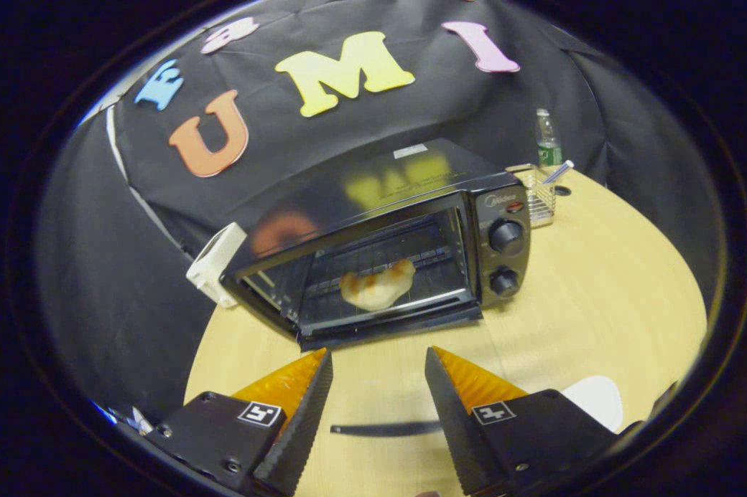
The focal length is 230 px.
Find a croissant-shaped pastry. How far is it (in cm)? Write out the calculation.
Pixel: (376, 282)
Endpoints: (342, 296), (412, 279)
Size in pixels = sqrt((412 - 342)**2 + (296 - 279)**2) = 72 px
True size ~ 10.4 cm
Depth = focal length * true size / size in pixels = 230 * 10.4 / 72 = 33.2 cm
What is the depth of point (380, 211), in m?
0.186
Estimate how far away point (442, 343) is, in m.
0.274
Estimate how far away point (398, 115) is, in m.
0.523
